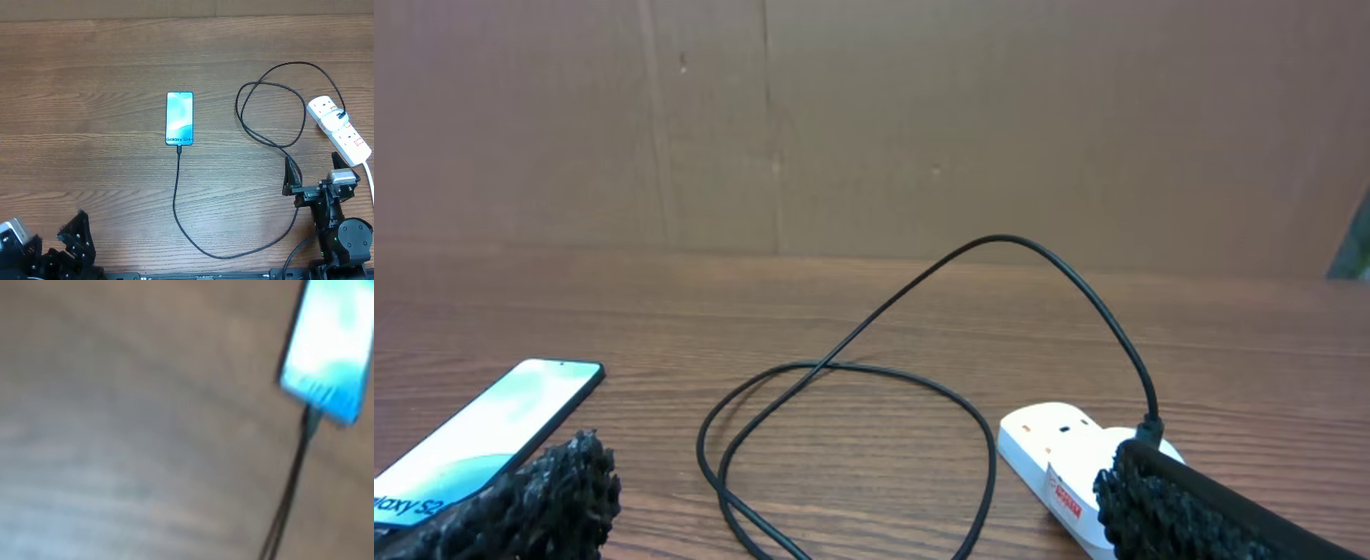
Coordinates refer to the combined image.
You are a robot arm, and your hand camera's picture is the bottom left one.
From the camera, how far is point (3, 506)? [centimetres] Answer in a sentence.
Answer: The estimated depth of point (3, 506) from the camera is 37.0 cm.
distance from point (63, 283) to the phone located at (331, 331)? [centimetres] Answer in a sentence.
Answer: The real-world distance between point (63, 283) and the phone located at (331, 331) is approximately 23.0 cm.
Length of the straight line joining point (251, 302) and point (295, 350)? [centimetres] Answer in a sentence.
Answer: The 3D distance between point (251, 302) and point (295, 350) comes to 5.2 cm.
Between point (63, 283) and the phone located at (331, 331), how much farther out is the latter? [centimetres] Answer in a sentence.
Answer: From the viewpoint, the phone located at (331, 331) is farther than point (63, 283) by approximately 9.8 cm.
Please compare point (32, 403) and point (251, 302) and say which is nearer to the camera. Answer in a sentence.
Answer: In the comparison between point (32, 403) and point (251, 302), the closer to the camera is point (32, 403).
